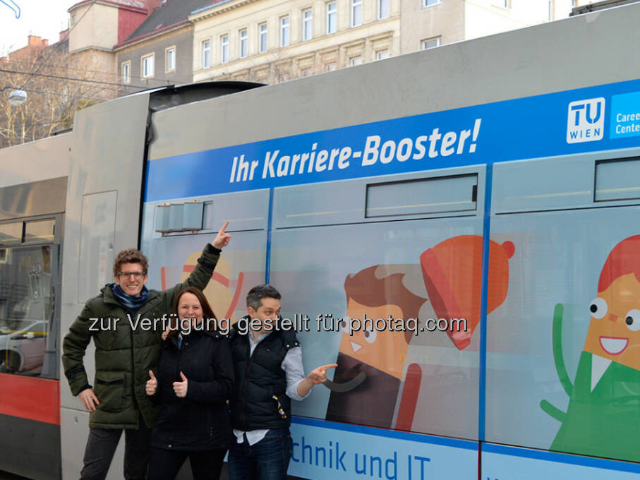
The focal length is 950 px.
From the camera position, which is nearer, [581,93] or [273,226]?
[581,93]

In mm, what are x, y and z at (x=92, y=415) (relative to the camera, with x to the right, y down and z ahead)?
(-1337, 1032, 5515)

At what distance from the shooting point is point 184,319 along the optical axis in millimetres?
5143

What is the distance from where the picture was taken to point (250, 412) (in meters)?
5.08

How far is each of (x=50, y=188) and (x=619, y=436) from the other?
207 inches

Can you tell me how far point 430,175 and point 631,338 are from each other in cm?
135

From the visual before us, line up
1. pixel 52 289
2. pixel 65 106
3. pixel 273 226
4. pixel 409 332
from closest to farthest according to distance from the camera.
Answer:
pixel 409 332
pixel 273 226
pixel 52 289
pixel 65 106

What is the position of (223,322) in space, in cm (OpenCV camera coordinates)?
(-57, 49, 560)

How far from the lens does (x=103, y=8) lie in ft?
199

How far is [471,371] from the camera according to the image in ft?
14.5

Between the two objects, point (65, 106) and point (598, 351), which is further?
point (65, 106)

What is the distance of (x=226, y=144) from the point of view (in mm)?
6020

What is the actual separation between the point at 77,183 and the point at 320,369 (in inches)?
126

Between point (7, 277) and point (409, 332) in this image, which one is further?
point (7, 277)

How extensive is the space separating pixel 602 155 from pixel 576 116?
24 cm

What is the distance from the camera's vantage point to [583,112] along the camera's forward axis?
4185mm

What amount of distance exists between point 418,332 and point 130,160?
2.95 metres

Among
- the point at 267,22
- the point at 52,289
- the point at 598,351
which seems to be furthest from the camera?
the point at 267,22

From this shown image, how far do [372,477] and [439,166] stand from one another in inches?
64.0

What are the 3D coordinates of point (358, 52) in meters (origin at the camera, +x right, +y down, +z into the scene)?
(1.64, -8.11, 41.43)

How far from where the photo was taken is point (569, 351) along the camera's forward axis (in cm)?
407

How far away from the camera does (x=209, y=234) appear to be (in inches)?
238

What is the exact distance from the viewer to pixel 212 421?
5.13 metres
